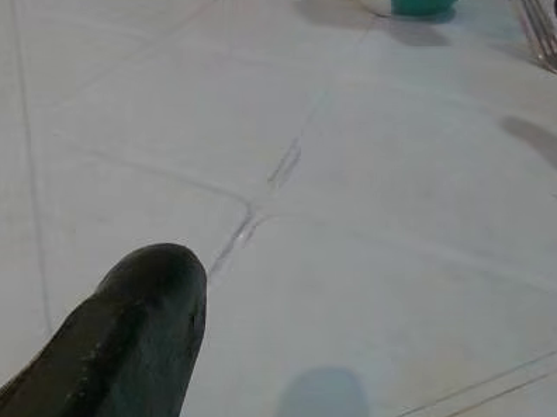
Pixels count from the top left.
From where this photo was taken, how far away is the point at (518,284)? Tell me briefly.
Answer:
About 16.6 centimetres.
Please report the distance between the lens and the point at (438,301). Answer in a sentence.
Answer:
It's about 16.2 centimetres away.
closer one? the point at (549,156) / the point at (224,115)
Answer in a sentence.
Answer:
The point at (549,156) sits closer.
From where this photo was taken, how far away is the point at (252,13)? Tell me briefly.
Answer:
Approximately 36.6 centimetres.
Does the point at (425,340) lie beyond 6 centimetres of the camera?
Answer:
yes
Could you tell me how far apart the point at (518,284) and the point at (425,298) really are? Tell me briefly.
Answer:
Somewhere around 3.0 centimetres.
